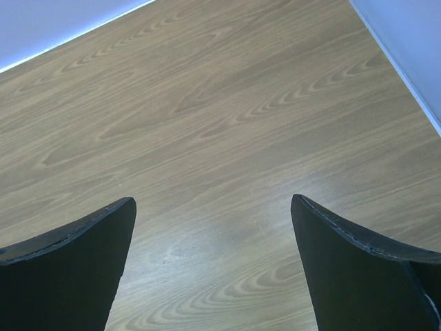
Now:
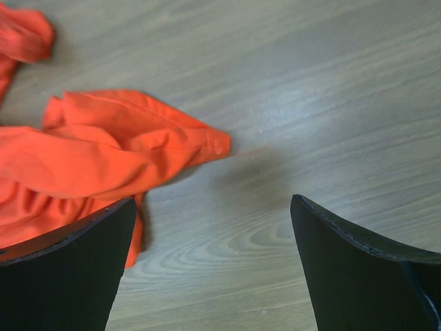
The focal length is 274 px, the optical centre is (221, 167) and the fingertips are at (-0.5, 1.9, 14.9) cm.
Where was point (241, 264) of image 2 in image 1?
[250, 302]
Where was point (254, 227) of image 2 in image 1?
[259, 271]
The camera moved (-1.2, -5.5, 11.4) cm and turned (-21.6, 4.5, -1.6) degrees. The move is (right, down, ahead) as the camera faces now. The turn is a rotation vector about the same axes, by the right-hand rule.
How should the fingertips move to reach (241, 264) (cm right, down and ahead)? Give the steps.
Match in image 1: (250, 302)
Lens distortion: small
Without the rotation = (250, 302) rotated by (21.6, -4.5, 1.6) degrees = (224, 189)
Parallax in y = 189 - 264 = -75 px
Pixels from centre = 189 - 167 = 22 px
Depth = (focal length · move down - pixels from centre · move ahead) / parallax = (274 · (-5.5) - 22 · 11.4) / (-75) = (-1507 - 250.8) / (-75) = -1757.8 / (-75) = 23.4 cm
Right of the camera = (x - centre x) · depth / focal length = (241 - 221) · 23.4 / 274 = 1.7 cm
Down from the camera = (y - centre y) · depth / focal length = (264 - 167) · 23.4 / 274 = 8.3 cm
Offset = (right, down, depth) - fingertips = (1.7, 8.3, 23.4) - (-0.5, 1.9, 14.9) = (2.2, 6.4, 8.5) cm
Between the fingers? no
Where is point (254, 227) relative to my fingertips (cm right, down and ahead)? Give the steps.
Match in image 1: (259, 271)
Lens distortion: small
Without the rotation = (259, 271) rotated by (21.6, -4.5, 1.6) degrees = (234, 163)
Parallax in y = 163 - 227 = -64 px
Pixels from centre = 163 - 167 = -4 px
Depth = (focal length · move down - pixels from centre · move ahead) / parallax = (274 · (-5.5) - (-4) · 11.4) / (-64) = (-1507 - (-45.6)) / (-64) = -1461.4 / (-64) = 22.8 cm
Right of the camera = (x - centre x) · depth / focal length = (254 - 221) · 22.8 / 274 = 2.7 cm
Down from the camera = (y - centre y) · depth / focal length = (227 - 167) · 22.8 / 274 = 5.0 cm
Offset = (right, down, depth) - fingertips = (2.7, 5.0, 22.8) - (-0.5, 1.9, 14.9) = (3.2, 3.1, 7.9) cm
Between the fingers? no
